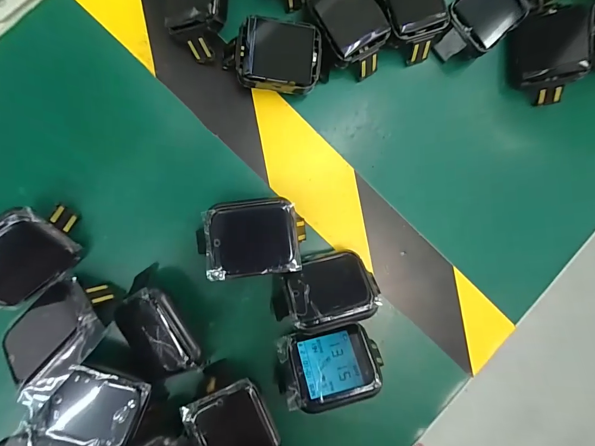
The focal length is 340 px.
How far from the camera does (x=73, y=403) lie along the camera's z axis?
0.15 metres

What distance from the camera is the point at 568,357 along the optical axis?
4.557ft

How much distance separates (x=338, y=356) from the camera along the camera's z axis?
0.17 m

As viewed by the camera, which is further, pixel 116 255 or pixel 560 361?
pixel 560 361

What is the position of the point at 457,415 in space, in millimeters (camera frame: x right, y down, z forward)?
(487, 591, 1072)

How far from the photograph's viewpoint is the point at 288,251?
0.16 m

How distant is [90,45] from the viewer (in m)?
0.16

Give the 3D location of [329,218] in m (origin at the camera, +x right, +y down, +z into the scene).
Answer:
(0.017, -0.002, 0.181)

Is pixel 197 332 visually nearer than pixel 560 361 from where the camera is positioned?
Yes

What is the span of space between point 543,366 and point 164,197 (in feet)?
5.58

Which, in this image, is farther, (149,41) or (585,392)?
(585,392)

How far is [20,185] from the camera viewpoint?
0.16 m

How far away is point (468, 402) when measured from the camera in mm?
1084

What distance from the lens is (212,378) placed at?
0.570 feet

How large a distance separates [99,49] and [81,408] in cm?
16.9

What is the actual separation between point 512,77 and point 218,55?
0.17 metres

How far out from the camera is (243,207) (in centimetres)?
16.2

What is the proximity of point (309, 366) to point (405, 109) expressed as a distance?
0.16m

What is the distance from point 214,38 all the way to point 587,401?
182.7 cm

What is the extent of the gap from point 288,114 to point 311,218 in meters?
0.06

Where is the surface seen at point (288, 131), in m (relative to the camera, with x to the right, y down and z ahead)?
(-0.005, -0.049, 0.178)
